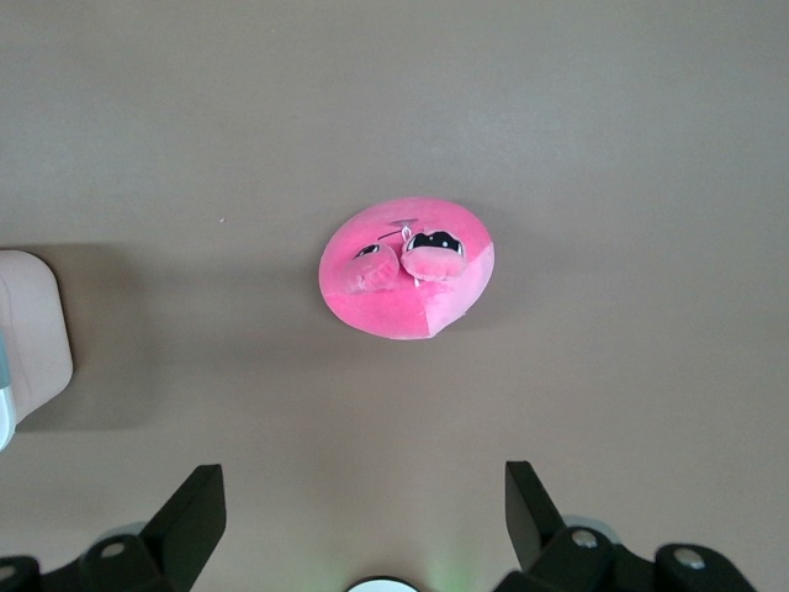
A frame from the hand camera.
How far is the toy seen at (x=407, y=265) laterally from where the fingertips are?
right 0.022 m
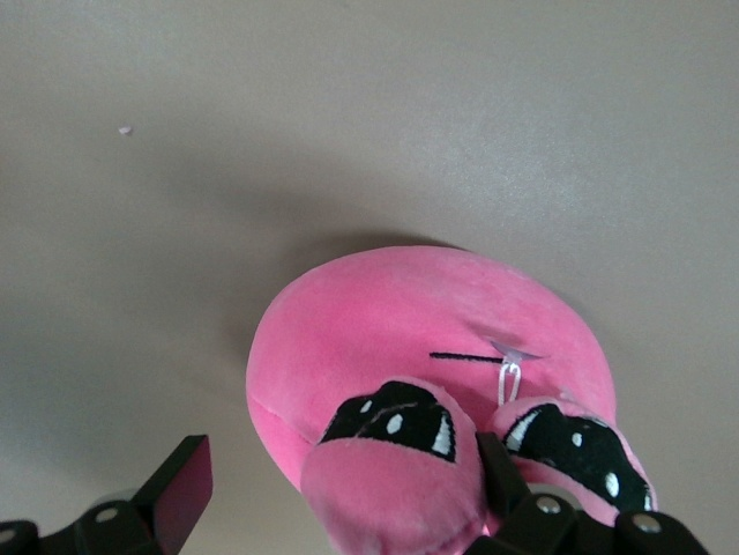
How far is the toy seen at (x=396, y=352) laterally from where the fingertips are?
right 0.020 m
